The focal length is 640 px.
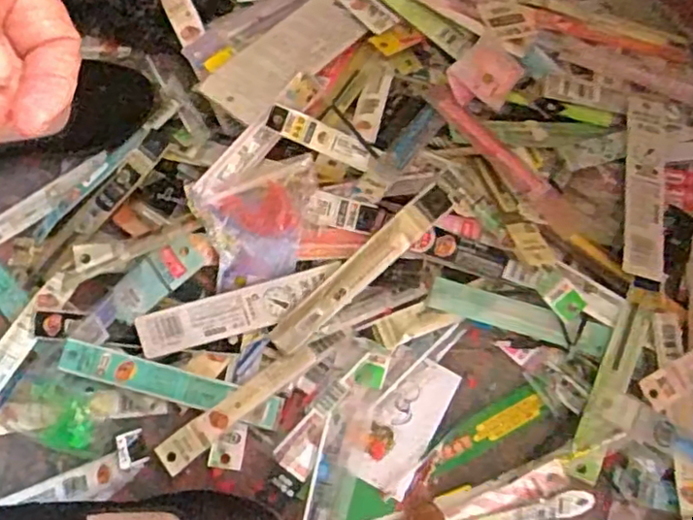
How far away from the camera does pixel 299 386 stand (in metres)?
0.521

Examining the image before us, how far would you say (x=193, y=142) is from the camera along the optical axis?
1.825ft

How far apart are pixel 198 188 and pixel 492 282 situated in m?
0.245

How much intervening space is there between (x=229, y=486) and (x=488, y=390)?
8.68 inches

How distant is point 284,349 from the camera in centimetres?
51.5

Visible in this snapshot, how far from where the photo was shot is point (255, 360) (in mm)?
520

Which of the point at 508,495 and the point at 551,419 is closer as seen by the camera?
the point at 508,495

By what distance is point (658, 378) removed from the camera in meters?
0.500

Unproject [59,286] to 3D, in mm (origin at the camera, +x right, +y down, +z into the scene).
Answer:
(-242, 23, 540)

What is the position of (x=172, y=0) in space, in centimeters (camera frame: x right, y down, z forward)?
(-16.0, -23.9, 58.6)

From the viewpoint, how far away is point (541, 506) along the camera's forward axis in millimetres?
400

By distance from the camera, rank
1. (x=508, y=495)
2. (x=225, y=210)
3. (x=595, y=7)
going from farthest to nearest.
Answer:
(x=595, y=7) > (x=225, y=210) > (x=508, y=495)

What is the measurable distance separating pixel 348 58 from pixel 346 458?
13.33 inches

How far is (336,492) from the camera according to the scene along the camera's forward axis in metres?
0.496

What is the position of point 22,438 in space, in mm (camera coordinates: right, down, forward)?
(-263, 145, 521)

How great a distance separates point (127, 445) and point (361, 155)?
0.970ft

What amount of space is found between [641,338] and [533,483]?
7.54 inches

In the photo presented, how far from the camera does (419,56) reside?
0.572 meters

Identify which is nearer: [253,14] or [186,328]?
[186,328]

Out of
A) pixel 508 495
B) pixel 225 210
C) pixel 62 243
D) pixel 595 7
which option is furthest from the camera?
pixel 595 7

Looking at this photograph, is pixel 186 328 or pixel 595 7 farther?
pixel 595 7

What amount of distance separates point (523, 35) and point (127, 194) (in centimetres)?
38.1

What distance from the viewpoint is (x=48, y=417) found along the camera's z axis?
52.4 cm
